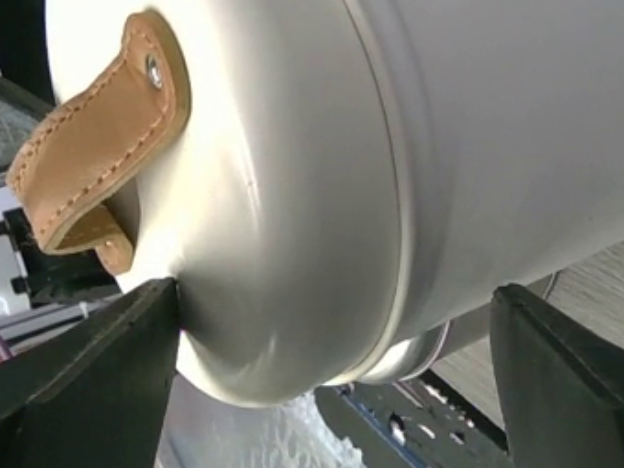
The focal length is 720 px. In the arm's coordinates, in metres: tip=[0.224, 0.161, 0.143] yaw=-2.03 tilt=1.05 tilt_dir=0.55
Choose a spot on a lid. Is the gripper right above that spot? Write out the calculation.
Lid: at (267, 208)
Spot straight below the gripper: (333, 292)
Offset right in the picture ~ 0.019 m (measured in the arm's xy plane; from this camera angle, the point appears left of the landing spot)
Offset up in the picture ~ 0.032 m
Picture right, in the arm's axes = (cos(yaw), sin(yaw)) = (cos(-2.03), sin(-2.03)) = (-0.443, -0.896)
Picture up, in the arm's axes = (-sin(yaw), cos(yaw)) = (0.896, -0.443)
Move = offset right * picture right + offset up * picture up = 0.019 * (-0.443, -0.896) + 0.032 * (0.896, -0.443) = (0.020, -0.031) m
Target = tip + move = (0.224, 0.161) + (0.020, -0.031) = (0.244, 0.130) m
Distance to move = sqrt(0.020**2 + (-0.031)**2) = 0.037 m
Lined up (within 0.02 m)? 0.037 >= 0.02, so no
